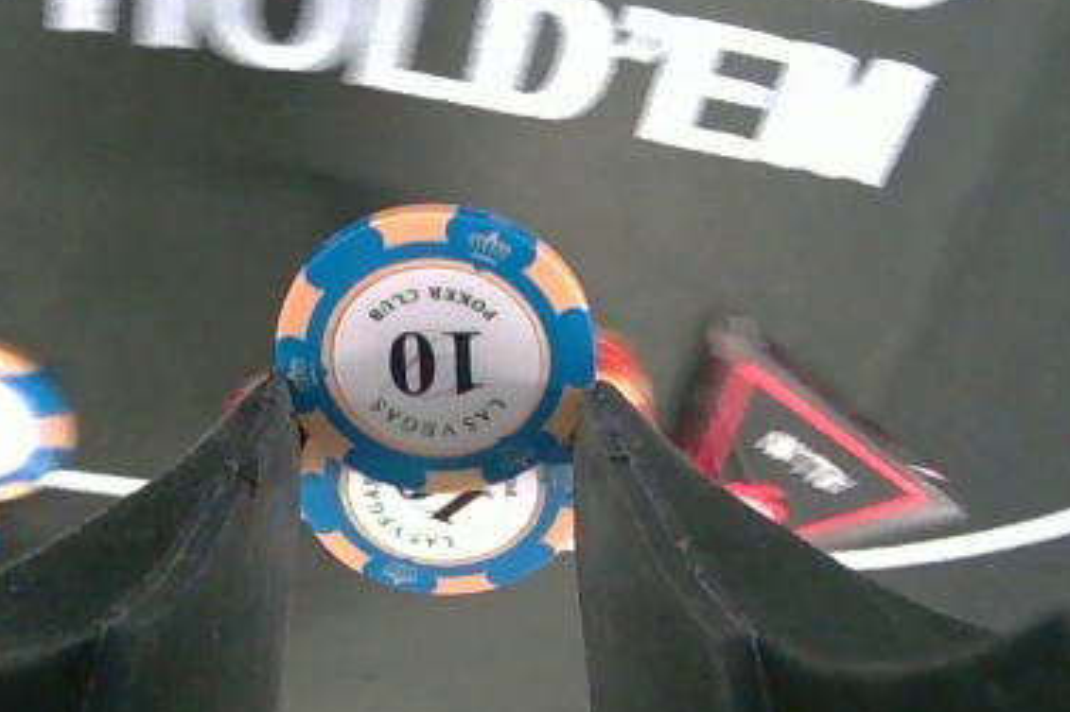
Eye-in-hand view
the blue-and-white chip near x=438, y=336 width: 0.040 meters
